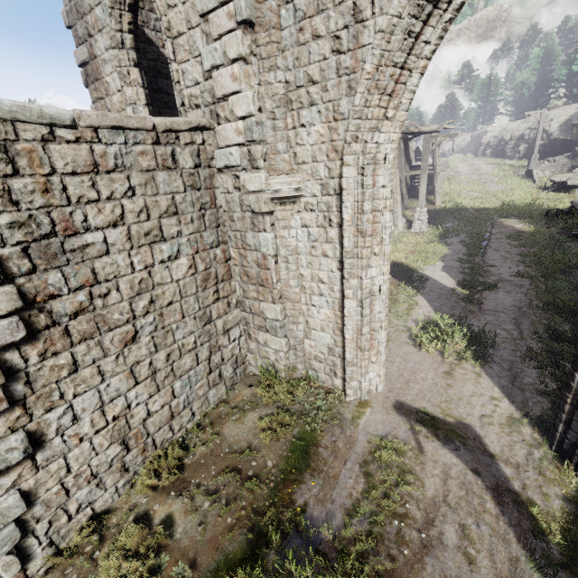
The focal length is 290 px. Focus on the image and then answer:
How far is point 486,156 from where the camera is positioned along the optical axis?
41594mm

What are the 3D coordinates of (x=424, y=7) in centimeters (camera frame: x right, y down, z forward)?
(173, -360, 370)

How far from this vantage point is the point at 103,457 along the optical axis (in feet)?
17.0

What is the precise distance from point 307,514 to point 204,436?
284 cm

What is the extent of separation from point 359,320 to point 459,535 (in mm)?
3534

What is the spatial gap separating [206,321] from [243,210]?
8.58ft

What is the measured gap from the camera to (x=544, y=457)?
4926 millimetres

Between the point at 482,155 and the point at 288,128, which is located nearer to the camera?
the point at 288,128

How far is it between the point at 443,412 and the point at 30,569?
762 cm

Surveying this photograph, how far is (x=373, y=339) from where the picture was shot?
6.10 m

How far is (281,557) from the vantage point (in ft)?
14.0

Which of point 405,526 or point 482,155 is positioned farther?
point 482,155

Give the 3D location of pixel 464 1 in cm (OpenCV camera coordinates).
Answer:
(229, -375, 377)

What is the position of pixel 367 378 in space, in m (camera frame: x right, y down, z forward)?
(1.72, 1.98, 6.37)

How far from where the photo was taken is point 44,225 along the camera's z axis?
4.04m

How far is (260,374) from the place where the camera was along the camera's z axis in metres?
7.92

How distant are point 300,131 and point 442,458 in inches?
254

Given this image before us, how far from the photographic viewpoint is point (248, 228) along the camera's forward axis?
6285 mm

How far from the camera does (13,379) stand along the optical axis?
4016 mm

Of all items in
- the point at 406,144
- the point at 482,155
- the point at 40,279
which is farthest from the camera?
the point at 482,155

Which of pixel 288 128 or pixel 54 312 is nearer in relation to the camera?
pixel 54 312

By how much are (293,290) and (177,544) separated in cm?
491

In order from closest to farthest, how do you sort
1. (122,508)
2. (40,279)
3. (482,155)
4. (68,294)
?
(40,279) → (68,294) → (122,508) → (482,155)
